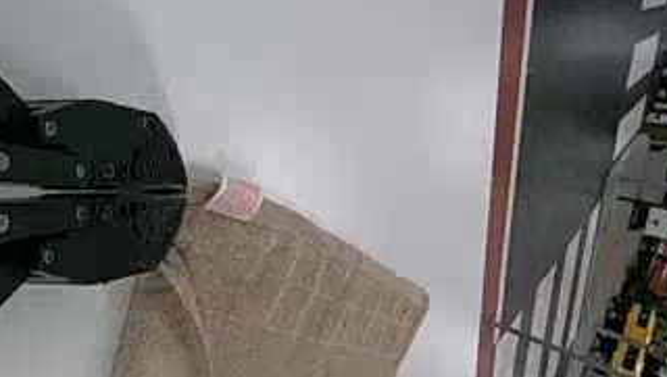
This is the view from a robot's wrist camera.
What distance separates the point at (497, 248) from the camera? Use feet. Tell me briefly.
Somewhere near 10.3 feet.

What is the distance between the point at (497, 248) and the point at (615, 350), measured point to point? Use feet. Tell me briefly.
~19.0 feet

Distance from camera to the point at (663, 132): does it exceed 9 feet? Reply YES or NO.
YES

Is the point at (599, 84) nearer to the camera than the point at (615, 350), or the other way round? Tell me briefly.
Should be the point at (599, 84).

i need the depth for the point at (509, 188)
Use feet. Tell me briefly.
Looks like 10.0 feet.

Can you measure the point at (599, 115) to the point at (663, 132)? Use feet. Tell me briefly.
Around 11.4 feet.

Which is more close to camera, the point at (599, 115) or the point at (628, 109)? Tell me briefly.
Should be the point at (599, 115).

